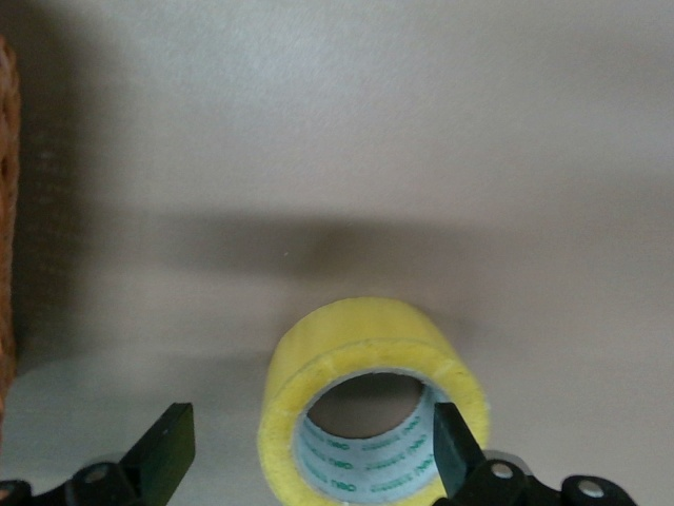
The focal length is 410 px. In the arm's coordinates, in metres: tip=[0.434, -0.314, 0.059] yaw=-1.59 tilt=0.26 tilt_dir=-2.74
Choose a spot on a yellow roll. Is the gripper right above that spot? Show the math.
Yellow roll: pixel (352, 337)
Spot straight below the gripper: (312, 384)
Offset right in the image ≈ 0.019 m
Offset up in the image ≈ 0.018 m
Image right, in the arm's axes = (cos(yaw), sin(yaw)) = (cos(-1.59), sin(-1.59)) = (-0.019, -1.000)
Image up, in the arm's axes = (-sin(yaw), cos(yaw)) = (1.000, -0.019)
Move = offset right × image right + offset up × image up = 0.019 × (-0.019, -1.000) + 0.018 × (1.000, -0.019) = (0.018, -0.019) m
Goal = tip + move = (0.434, -0.314) + (0.018, -0.019) = (0.452, -0.333) m
Length of the move = √(0.018² + (-0.019)²) = 0.026 m
Lined up (within 0.02 m)? 0.026 ≥ 0.02, so no
